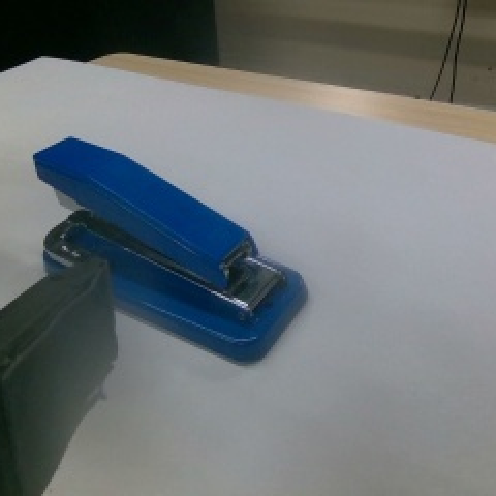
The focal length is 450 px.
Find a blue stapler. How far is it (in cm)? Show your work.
Location: (197, 284)
Edge pixels: (126, 310), (187, 195)
Span in the image = √((187 − 126)² + (310 − 195)²) = 130 px
True span ≈ 5.8 cm
Depth = focal length × true span ÷ span in the image = 450 × 5.8 ÷ 130 = 20.1 cm
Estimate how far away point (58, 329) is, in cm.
7.1
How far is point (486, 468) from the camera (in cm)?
14.2
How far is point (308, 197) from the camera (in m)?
0.265
